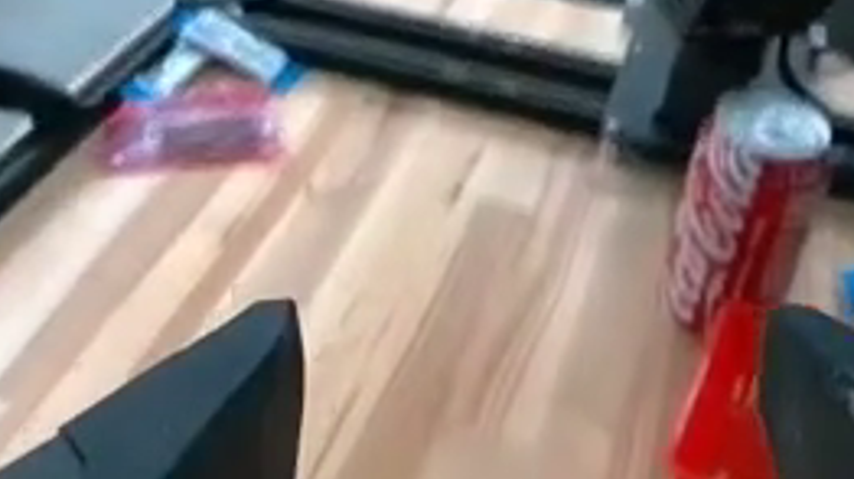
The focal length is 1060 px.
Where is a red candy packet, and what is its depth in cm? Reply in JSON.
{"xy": [203, 128], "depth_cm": 66.6}
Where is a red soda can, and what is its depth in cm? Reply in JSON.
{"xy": [761, 148], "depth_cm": 48.7}
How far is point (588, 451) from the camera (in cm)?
49.6
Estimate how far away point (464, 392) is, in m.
0.518
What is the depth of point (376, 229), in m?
0.610
